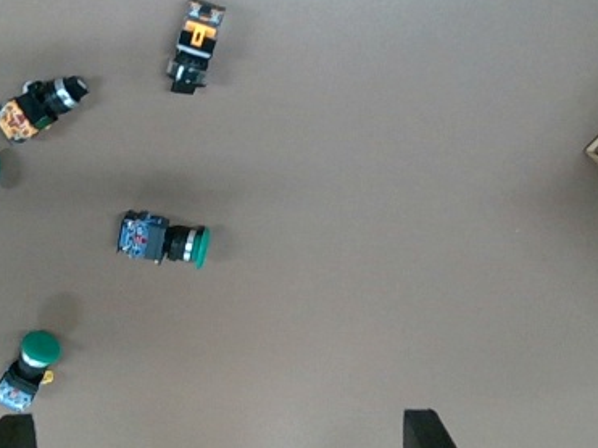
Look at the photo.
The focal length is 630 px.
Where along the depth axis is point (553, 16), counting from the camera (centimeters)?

Around 52.9 centimeters.

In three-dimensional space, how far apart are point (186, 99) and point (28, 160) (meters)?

It comes to 0.153 meters.

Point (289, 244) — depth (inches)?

Its depth is about 23.1 inches.

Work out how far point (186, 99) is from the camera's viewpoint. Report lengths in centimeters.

Roughly 53.1 centimeters from the viewpoint.

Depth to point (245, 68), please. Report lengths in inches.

20.7 inches from the camera.

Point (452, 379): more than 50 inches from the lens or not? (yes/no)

No

